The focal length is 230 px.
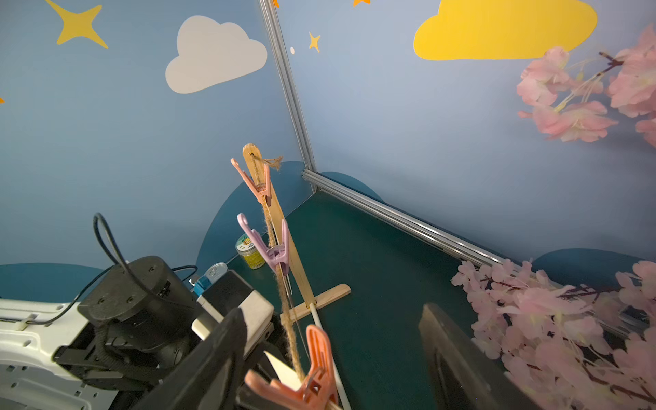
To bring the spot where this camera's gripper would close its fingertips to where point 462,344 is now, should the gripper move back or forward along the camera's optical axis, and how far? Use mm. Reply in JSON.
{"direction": "back", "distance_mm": 24}

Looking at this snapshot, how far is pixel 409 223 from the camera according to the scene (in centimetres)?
70.1

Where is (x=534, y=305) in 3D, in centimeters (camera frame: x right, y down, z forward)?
(18.6, 9.7, 20.7)

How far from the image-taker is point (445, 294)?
1.958ft

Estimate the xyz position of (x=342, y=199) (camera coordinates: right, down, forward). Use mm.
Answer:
(55, 28, 922)

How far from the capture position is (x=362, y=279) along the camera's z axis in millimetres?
677

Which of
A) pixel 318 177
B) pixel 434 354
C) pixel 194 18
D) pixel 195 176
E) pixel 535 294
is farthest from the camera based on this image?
pixel 318 177

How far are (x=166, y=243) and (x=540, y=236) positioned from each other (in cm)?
97.7

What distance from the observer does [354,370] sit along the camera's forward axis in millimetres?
510

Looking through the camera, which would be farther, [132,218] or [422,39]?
[132,218]

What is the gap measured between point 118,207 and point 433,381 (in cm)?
80.6

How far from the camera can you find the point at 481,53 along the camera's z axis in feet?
1.339

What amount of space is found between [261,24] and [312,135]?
1.208ft

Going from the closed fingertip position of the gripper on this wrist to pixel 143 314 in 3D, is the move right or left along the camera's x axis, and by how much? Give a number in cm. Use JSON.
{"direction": "left", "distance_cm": 16.0}

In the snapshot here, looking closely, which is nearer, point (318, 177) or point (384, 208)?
point (384, 208)

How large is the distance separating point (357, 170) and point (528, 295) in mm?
623

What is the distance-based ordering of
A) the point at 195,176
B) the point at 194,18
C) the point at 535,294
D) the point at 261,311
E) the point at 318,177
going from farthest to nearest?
1. the point at 318,177
2. the point at 195,176
3. the point at 194,18
4. the point at 535,294
5. the point at 261,311

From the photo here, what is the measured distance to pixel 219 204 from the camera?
2.626 feet

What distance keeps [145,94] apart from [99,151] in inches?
6.62

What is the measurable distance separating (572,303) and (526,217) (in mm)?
355

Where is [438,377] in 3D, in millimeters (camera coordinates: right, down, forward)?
(40, 63, 83)

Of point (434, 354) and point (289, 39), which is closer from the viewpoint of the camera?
point (434, 354)

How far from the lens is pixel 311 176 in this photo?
0.981 metres

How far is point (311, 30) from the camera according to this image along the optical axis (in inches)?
25.86

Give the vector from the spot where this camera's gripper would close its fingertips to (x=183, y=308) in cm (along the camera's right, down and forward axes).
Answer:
(-13.6, 5.2, 12.0)

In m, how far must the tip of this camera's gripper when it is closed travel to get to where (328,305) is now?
0.593

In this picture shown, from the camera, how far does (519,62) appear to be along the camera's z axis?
0.377 m
